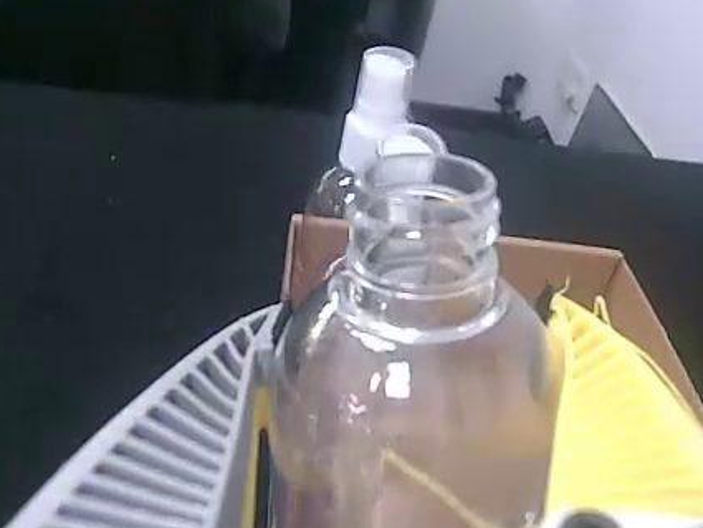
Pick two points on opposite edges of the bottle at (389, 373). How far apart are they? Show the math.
Actual span ≈ 4.2 cm
Opposite edges: (271, 371), (557, 377)
Span in the image = √((557 − 271)² + (377 − 371)²) = 286 px
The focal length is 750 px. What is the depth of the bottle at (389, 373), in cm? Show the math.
Distance = focal length × actual span / span in the image = 750 × 4.2 / 286 = 11.0 cm
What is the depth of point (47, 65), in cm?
59.4
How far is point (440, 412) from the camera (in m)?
0.101
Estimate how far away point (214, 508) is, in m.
0.085
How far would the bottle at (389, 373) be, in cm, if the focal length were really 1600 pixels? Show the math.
Distance = focal length × actual span / span in the image = 1600 × 4.2 / 286 = 23.5 cm
